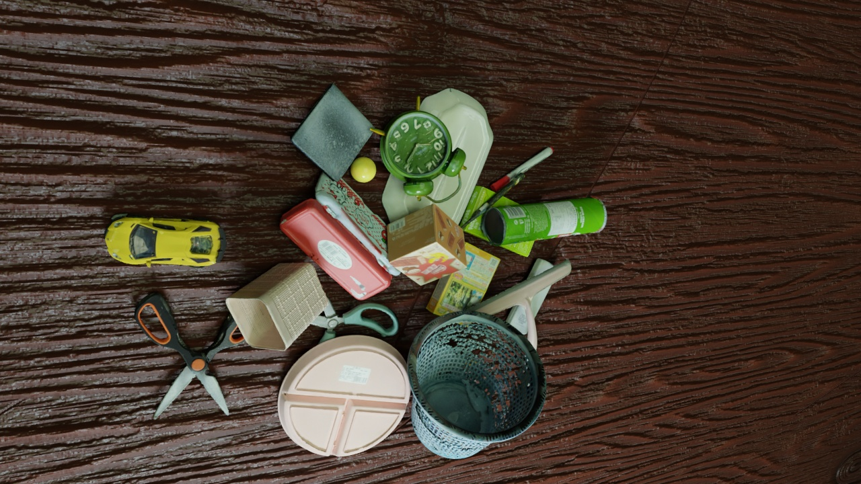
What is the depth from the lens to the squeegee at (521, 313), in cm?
118.7
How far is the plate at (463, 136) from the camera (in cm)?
104.2
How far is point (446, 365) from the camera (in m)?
1.135
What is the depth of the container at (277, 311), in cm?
91.4
